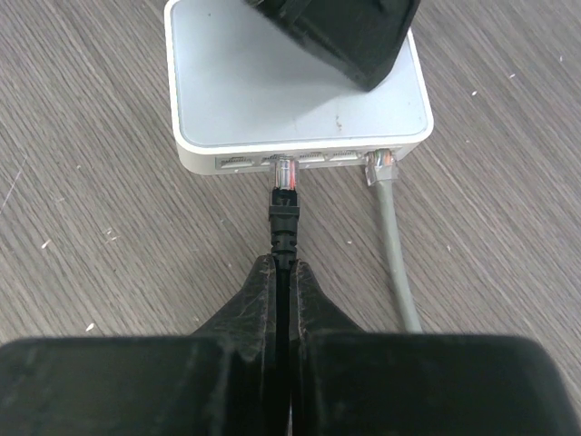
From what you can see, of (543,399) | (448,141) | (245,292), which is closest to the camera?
(543,399)

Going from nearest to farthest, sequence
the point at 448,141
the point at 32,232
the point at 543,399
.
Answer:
the point at 543,399, the point at 32,232, the point at 448,141

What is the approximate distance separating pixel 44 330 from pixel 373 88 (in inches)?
5.96

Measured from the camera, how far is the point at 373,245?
0.543 feet

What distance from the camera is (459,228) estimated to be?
0.574 ft

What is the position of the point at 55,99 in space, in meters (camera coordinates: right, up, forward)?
(-0.094, 0.047, 0.157)

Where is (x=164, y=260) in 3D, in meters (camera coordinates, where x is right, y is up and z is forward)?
(-0.048, -0.016, 0.149)

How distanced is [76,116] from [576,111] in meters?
0.24

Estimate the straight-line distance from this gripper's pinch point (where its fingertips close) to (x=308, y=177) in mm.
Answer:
43

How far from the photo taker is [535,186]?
7.40 inches

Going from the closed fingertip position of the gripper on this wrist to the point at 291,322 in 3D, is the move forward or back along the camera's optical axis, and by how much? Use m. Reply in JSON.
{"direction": "back", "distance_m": 0.062}

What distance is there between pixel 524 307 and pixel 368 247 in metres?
0.08

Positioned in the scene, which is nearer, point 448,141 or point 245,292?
point 245,292

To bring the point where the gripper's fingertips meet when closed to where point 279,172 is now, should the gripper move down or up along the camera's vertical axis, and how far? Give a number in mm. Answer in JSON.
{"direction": "up", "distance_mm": 37}

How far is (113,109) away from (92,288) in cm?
7.2

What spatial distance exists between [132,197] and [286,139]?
0.06m

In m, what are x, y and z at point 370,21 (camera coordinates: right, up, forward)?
(0.025, 0.062, 0.123)

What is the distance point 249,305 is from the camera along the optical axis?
0.318 feet

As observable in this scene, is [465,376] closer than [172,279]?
Yes

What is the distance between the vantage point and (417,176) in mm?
177

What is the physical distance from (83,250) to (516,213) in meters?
0.19

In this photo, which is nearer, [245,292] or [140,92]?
[245,292]

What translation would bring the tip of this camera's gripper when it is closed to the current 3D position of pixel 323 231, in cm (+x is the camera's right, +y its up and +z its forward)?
(1.6, 1.4, 1.4)

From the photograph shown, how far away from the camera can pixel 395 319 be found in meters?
0.16

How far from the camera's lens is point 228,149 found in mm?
141

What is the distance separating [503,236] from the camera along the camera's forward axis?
178mm

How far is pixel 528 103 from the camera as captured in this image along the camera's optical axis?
200mm
